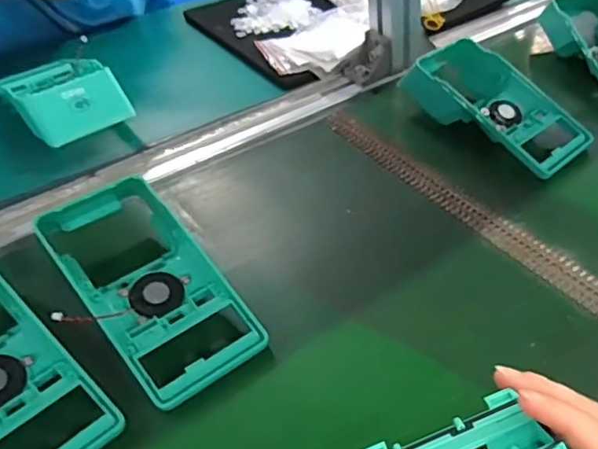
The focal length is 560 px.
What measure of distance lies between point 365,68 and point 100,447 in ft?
1.49

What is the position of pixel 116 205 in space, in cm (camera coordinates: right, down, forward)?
(-13.7, -1.2, 48.7)

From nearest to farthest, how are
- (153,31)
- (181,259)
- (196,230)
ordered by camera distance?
(181,259)
(196,230)
(153,31)

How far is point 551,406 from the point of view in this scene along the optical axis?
19.2 cm

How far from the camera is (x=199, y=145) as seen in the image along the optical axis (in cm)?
57.0

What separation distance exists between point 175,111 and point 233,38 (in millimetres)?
209

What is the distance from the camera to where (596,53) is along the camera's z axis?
59.1 centimetres

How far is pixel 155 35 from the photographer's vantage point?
2.788 feet

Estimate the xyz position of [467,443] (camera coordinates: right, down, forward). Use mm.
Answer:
(66, 85, 203)

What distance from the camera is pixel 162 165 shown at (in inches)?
21.57

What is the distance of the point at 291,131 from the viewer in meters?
0.58

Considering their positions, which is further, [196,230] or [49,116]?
[49,116]

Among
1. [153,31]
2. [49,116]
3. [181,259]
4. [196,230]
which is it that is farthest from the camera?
[153,31]

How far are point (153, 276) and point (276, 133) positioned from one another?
0.22 metres

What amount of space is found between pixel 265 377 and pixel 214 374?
3.4 cm

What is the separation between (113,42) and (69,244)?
446 millimetres

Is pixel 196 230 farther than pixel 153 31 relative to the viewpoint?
No

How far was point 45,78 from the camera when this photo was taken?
26.01 inches

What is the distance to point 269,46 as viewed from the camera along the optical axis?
65.8cm

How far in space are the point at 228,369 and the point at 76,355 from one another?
0.09m

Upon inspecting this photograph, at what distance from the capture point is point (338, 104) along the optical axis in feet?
2.00

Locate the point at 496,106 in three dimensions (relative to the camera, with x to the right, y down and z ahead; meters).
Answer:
(0.192, -0.113, 0.527)

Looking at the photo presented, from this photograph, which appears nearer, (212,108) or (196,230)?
(196,230)
